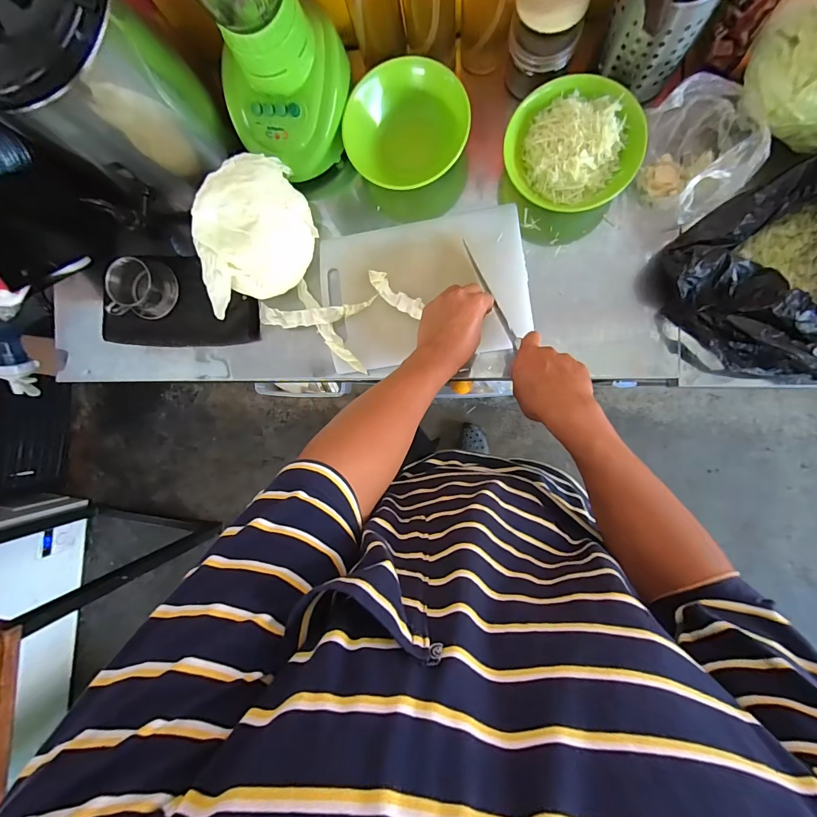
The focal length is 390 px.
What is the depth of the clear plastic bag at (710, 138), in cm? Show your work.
Edge pixels: (639, 197), (747, 105)
Real size ≈ 17.7 cm
Apparent size = √((747 - 639)² + (197 - 105)²) = 142 px
Distance from the camera = focal length · real size / apparent size = 390 · 17.7 / 142 = 48.6 cm
